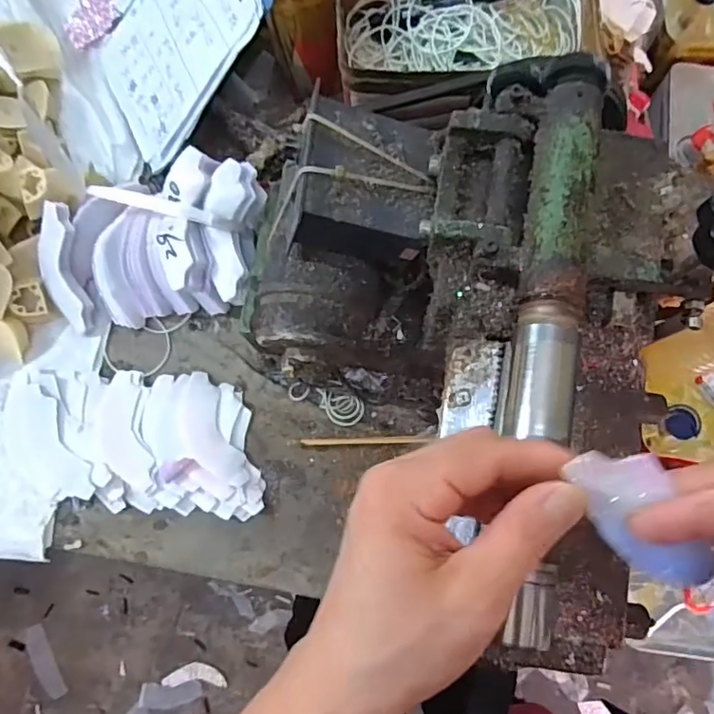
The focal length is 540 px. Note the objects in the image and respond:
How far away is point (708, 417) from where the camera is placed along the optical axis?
0.822 meters

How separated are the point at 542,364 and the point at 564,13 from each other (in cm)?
41.2

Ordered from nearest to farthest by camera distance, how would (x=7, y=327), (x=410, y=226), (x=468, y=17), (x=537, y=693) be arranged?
1. (x=410, y=226)
2. (x=468, y=17)
3. (x=7, y=327)
4. (x=537, y=693)

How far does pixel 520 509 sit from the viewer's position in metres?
0.190

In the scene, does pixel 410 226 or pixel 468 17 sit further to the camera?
pixel 468 17

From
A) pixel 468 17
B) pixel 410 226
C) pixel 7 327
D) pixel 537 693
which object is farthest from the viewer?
pixel 537 693

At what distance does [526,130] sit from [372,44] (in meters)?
0.265

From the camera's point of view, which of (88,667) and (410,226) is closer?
(410,226)

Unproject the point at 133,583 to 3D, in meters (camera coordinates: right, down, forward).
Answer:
(-0.468, 0.485, 1.173)

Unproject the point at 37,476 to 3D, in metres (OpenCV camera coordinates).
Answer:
(-0.292, 0.112, 0.526)

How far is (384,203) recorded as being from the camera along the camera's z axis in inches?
14.10

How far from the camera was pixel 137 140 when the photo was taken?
60.6cm

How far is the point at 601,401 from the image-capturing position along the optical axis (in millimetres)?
314

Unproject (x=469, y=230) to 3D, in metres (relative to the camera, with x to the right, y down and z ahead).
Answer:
(0.067, -0.073, 0.316)

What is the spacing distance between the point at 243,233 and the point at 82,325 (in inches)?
7.49

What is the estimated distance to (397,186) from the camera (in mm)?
361

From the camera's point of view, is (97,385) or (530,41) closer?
(530,41)

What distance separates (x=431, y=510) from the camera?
0.185 metres

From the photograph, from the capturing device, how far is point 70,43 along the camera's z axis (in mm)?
641

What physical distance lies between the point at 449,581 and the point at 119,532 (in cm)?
43.6

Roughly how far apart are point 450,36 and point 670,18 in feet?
2.706

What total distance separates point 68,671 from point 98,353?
3.179ft

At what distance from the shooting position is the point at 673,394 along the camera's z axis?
0.846 m
